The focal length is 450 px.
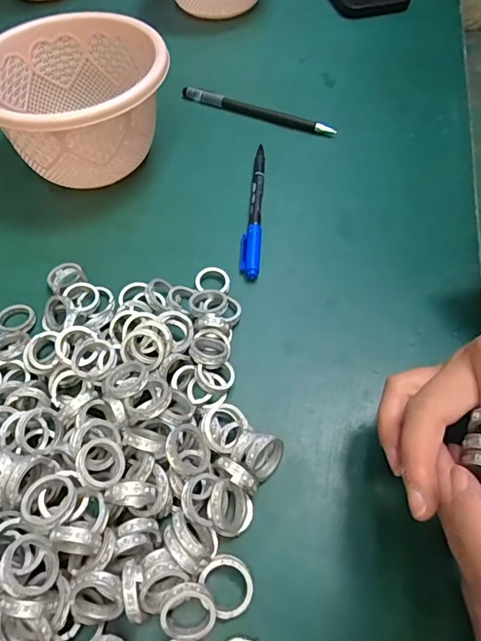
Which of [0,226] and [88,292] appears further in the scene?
[0,226]

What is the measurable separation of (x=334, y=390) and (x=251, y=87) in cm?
34.5

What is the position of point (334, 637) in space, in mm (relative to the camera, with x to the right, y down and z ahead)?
(41, 143, 217)

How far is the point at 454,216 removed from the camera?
0.357 metres

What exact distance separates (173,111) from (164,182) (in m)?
0.106

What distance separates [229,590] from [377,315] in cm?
18.6

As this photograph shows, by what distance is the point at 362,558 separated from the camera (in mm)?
234

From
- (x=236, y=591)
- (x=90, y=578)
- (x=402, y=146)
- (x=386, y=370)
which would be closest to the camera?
(x=90, y=578)

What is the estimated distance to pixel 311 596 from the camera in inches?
8.87

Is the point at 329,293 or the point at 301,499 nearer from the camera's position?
the point at 301,499

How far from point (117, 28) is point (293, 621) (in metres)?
0.420

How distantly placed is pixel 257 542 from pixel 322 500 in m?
0.041

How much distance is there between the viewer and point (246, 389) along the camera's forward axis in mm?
277

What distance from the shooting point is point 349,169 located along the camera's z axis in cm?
38.3

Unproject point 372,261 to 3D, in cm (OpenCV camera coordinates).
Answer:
(9.4, -4.4, 33.2)

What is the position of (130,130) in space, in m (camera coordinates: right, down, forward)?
(-0.083, -0.143, 0.318)

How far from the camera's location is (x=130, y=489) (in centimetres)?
20.6

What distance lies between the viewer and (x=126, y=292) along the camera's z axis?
29.7 cm

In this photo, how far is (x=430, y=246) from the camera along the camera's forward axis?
1.120ft

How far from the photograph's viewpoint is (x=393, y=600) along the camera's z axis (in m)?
0.226

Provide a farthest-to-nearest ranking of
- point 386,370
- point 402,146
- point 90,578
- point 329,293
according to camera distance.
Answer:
point 402,146, point 329,293, point 386,370, point 90,578

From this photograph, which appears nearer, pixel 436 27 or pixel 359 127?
pixel 359 127

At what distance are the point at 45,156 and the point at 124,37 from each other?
0.127 m
